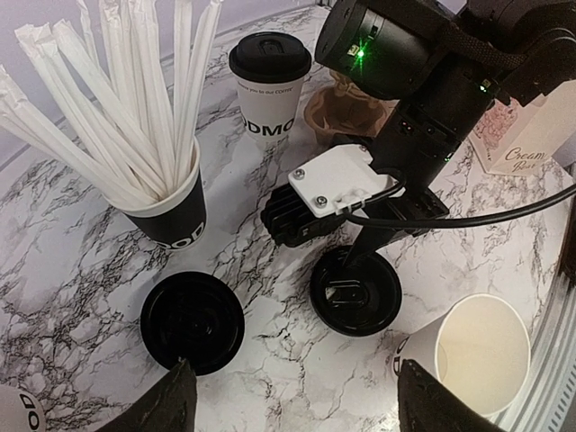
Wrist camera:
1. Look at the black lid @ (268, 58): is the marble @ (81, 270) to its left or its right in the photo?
left
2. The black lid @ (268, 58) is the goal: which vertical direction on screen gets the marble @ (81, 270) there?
up
